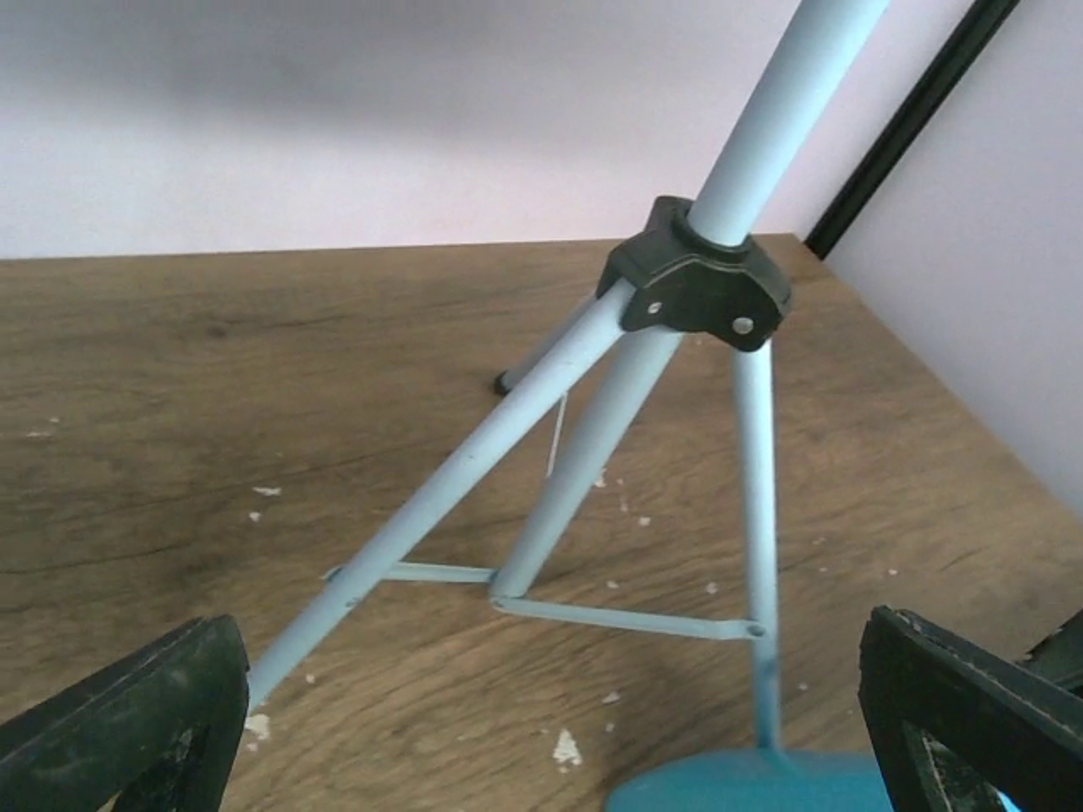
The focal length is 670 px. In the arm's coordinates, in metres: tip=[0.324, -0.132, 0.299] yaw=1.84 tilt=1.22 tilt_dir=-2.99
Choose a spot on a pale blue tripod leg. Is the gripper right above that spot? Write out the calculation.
Pale blue tripod leg: pixel (588, 339)
Spot straight below the gripper: below the picture
Error right in the picture ≈ 0.024 m
Error up in the picture ≈ 0.119 m
Picture right, in the arm's axes = (cos(yaw), sin(yaw)) = (cos(1.84), sin(1.84)) = (-0.266, 0.964)
Picture up, in the arm's axes = (-sin(yaw), cos(yaw)) = (-0.964, -0.266)
Move = error right * picture right + error up * picture up = 0.024 * (-0.266, 0.964) + 0.119 * (-0.964, -0.266) = (-0.121, -0.009) m
Target = tip + move = (0.324, -0.132) + (-0.121, -0.009) = (0.203, -0.141) m
Length of the move = sqrt((-0.121)^2 + (-0.009)^2) = 0.121 m
Lined up (within 0.02 m)? 0.121 >= 0.02, so no
